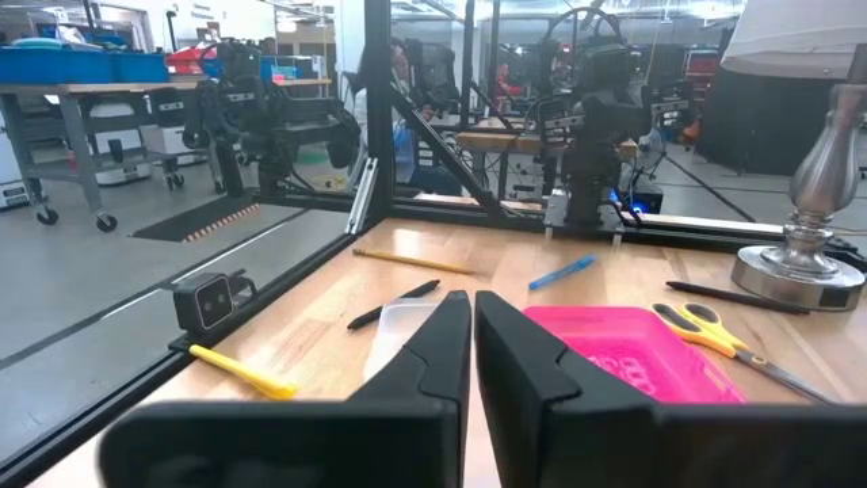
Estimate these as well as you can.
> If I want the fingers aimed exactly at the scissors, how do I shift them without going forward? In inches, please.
10.3 inches to the right; 7.2 inches down
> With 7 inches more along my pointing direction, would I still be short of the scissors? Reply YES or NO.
YES
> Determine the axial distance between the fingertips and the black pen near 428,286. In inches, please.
15.3 inches
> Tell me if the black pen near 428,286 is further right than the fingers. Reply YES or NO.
NO
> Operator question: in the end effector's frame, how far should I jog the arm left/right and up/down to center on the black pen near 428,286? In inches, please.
0.6 inches to the left; 7.2 inches down
